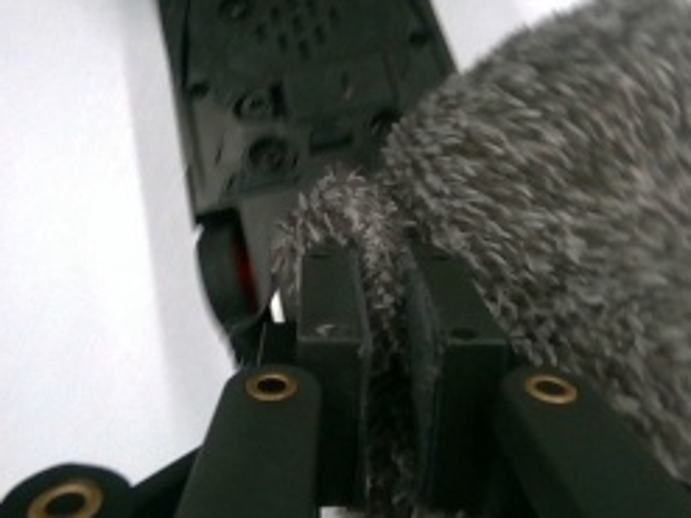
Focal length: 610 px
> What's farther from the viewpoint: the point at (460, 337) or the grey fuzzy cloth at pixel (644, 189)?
the grey fuzzy cloth at pixel (644, 189)
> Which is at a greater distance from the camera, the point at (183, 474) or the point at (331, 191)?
the point at (331, 191)
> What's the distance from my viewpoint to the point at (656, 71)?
around 12.1cm
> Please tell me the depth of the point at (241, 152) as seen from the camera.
around 13.2cm
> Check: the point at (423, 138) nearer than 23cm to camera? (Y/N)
Y
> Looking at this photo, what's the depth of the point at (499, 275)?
around 9.9cm
